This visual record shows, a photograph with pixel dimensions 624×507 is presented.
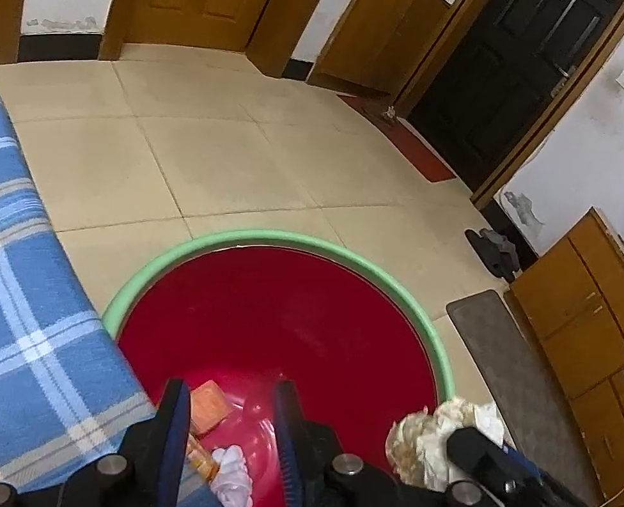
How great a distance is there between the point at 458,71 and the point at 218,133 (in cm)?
181.6

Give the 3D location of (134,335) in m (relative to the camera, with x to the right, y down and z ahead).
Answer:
(-0.117, 0.054, 0.238)

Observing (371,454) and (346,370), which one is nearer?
(371,454)

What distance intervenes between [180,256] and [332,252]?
0.390 ft

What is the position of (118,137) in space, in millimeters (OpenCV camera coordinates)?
(-593, -384, 1098)

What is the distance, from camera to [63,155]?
94.2 cm

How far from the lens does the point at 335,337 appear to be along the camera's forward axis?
355mm

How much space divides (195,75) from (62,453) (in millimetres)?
1791

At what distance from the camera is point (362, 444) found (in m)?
0.33

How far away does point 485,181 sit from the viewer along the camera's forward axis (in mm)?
2175

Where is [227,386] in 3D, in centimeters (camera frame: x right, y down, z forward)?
(-9.3, 15.2, 42.3)

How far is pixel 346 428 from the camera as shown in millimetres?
353

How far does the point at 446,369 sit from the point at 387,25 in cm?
229.0

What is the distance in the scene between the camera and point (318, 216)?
131.2 cm

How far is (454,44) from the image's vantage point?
2.26 meters

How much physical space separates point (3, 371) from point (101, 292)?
70.6 cm

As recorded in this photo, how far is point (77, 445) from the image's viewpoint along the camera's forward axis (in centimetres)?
12.2

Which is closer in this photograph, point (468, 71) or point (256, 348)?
point (256, 348)

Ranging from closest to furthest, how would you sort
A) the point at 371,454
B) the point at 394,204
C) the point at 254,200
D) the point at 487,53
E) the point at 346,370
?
the point at 371,454 → the point at 346,370 → the point at 254,200 → the point at 394,204 → the point at 487,53

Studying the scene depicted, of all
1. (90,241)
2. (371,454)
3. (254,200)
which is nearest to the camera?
(371,454)

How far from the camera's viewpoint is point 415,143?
237.4 cm

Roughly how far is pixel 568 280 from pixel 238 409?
1498 millimetres

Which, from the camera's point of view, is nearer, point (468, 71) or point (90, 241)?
point (90, 241)
